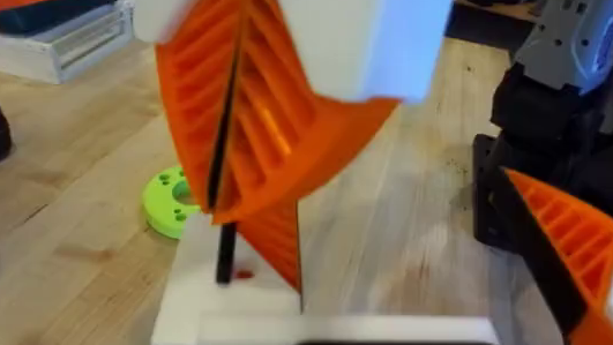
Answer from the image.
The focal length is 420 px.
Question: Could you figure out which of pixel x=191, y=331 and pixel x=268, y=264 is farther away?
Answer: Pixel x=268, y=264

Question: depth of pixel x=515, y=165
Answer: 16.5 inches

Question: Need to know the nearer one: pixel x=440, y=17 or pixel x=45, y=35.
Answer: Pixel x=440, y=17

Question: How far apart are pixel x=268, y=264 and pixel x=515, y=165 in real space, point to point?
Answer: 14.3 inches

